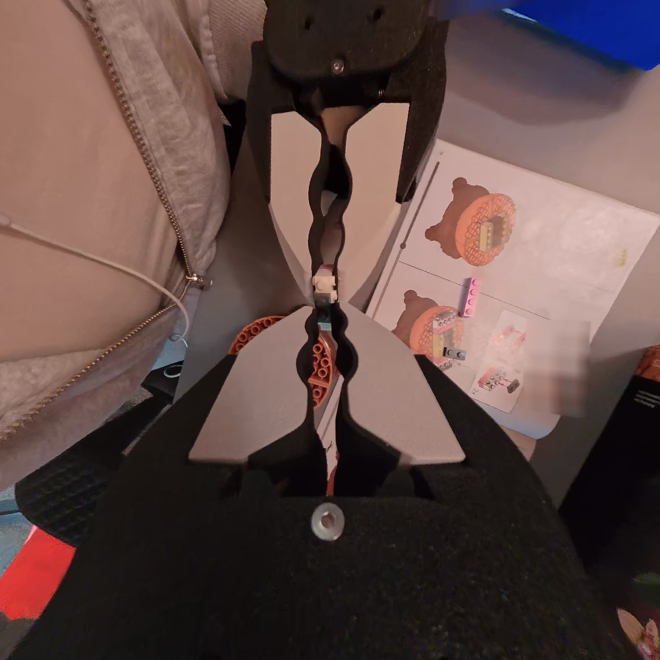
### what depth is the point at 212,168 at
approximately 20.6 cm

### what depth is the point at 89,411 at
approximately 20.0 cm

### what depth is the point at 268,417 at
approximately 7.2 cm

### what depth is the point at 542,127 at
approximately 21.0 cm

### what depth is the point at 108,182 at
approximately 14.4 cm

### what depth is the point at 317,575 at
approximately 4.3 cm

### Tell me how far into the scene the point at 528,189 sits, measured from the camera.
approximately 21.6 cm

